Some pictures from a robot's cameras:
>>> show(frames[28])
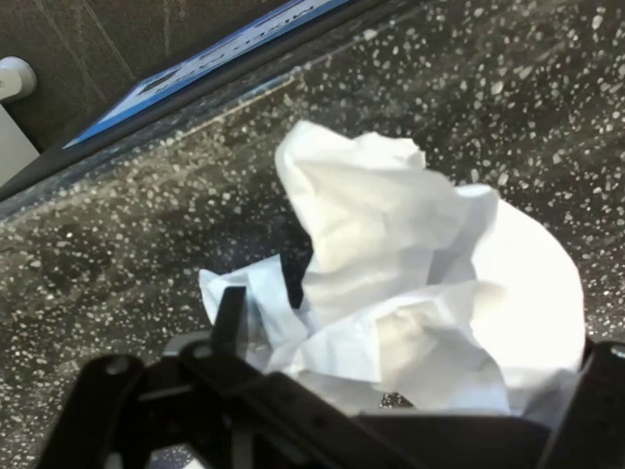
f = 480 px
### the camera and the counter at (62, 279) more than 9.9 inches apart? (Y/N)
N.

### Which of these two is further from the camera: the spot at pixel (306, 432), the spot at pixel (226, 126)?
The spot at pixel (226, 126).

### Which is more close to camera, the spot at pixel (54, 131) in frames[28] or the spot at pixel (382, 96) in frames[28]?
The spot at pixel (382, 96) in frames[28].

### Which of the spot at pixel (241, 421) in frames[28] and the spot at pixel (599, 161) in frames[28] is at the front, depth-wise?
The spot at pixel (241, 421) in frames[28].

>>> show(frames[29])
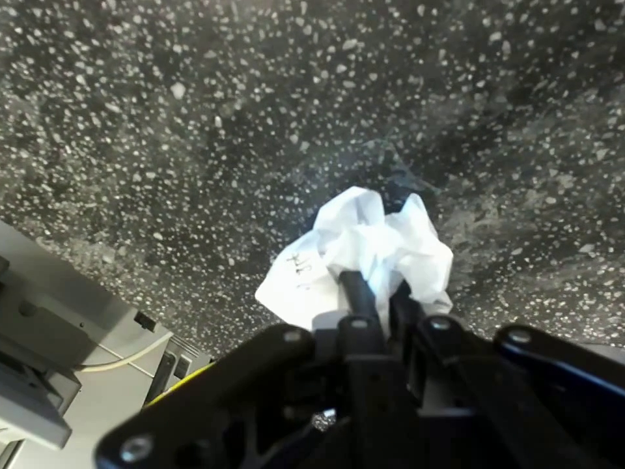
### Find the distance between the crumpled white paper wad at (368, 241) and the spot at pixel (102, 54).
4.2 inches.

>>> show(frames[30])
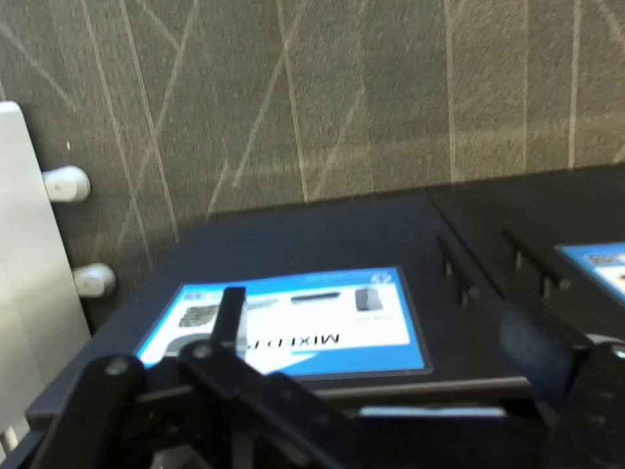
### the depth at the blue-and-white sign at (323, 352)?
17.5 inches.

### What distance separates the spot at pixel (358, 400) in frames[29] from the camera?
3.5 inches.

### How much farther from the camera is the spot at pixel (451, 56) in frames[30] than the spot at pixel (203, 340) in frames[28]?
31.9 inches.

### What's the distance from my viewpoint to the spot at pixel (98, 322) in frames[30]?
46.4 inches.

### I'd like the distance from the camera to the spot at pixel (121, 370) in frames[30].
4.0 inches.

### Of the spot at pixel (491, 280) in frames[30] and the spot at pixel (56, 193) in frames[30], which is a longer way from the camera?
The spot at pixel (56, 193) in frames[30].

